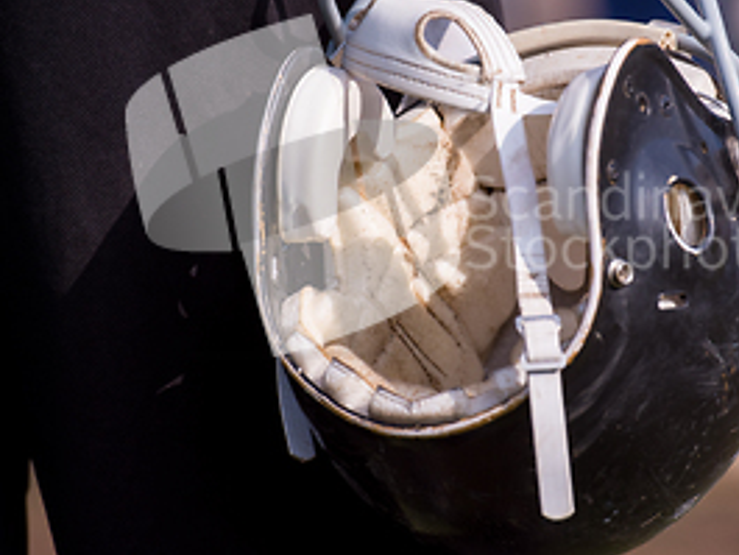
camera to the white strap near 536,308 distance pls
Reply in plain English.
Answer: The distance between the lens and the white strap near 536,308 is 90.6 centimetres.
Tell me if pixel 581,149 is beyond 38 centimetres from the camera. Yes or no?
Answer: Yes
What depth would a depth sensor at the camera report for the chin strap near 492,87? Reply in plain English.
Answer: The chin strap near 492,87 is at a depth of 94.5 centimetres.
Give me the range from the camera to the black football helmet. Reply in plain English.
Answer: The black football helmet sits 91.7 centimetres from the camera.
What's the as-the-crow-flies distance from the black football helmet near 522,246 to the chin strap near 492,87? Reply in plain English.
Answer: distance from the black football helmet near 522,246 to the chin strap near 492,87 is roughly 7.5 centimetres
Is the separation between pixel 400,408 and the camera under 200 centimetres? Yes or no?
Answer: Yes
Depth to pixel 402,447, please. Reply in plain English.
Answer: Pixel 402,447 appears at a camera distance of 92.7 centimetres.
